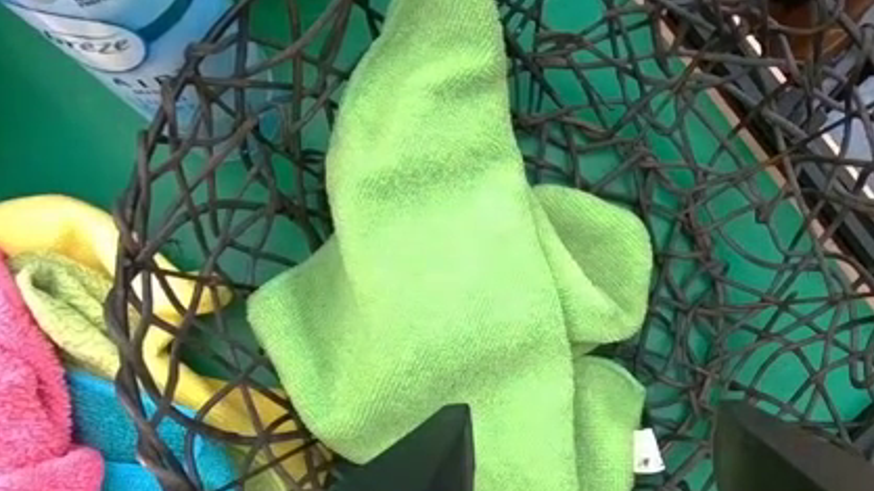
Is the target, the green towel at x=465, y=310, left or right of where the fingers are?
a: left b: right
a
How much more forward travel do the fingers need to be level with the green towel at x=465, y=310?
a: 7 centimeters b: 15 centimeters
b
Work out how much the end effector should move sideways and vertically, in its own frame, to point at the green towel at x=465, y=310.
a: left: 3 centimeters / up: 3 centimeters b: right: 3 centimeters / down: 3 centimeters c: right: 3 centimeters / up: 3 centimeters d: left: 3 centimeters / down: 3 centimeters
d
